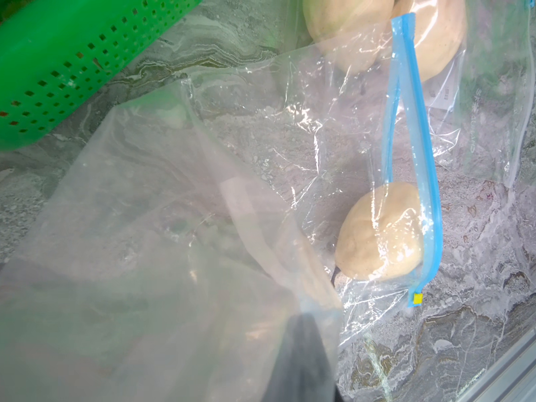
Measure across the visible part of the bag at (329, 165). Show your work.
Real size: about 26.8 cm
Opposite edges: (299, 49), (370, 325)
Apparent size = sqrt((370 - 299)^2 + (325 - 49)^2) = 285 px
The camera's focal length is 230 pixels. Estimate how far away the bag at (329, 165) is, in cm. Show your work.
Distance from the camera = focal length * real size / apparent size = 230 * 26.8 / 285 = 21.6 cm
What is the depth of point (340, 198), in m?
0.22
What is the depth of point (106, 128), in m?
0.17
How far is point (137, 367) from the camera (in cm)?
17.4
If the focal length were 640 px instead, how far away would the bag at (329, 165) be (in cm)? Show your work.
Distance from the camera = focal length * real size / apparent size = 640 * 26.8 / 285 = 60.2 cm
